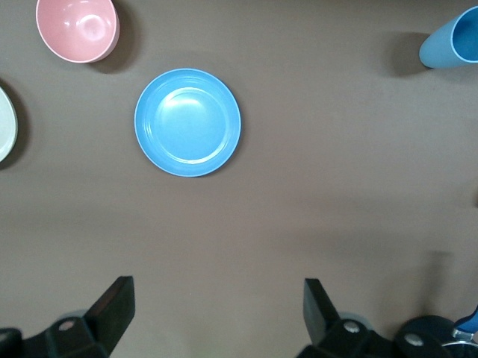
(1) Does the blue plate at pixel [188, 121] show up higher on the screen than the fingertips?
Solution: Yes.
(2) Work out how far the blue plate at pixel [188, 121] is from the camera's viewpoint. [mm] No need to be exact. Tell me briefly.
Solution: 552 mm, roughly.
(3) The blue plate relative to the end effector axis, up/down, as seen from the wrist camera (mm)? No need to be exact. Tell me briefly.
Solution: Estimate: 125 mm up.
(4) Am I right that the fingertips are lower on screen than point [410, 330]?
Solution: No.
